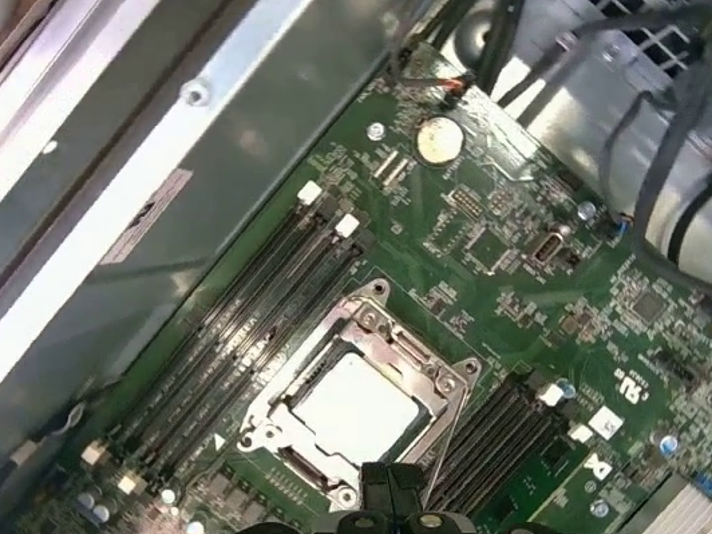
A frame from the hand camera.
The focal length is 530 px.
Between the spot at pixel <398, 525> and the green motherboard at <519, 289>, which is at greater depth?
1: the green motherboard at <519, 289>
2: the spot at pixel <398, 525>
Answer: 1
please estimate depth for the cpu at <352, 406>
1: 18.6 inches
2: 9.4 inches
3: 13.2 inches
4: 26.2 inches
Answer: 2
how far is the green motherboard at <519, 289> from the spot at pixel <347, 202> in real life
1: 1.8 inches
2: 3.5 inches
Answer: 2
What depth does the camera see the spot at pixel <35, 230> at?
1: 6.0 inches
2: 2.1 inches
3: 3.5 inches
4: 1.2 inches
Answer: 3
Roughly how far is the cpu at <352, 406> from the spot at pixel <174, 502> in the actual scene?
1: 2.3 inches
2: 3.8 inches
3: 6.3 inches
Answer: 2
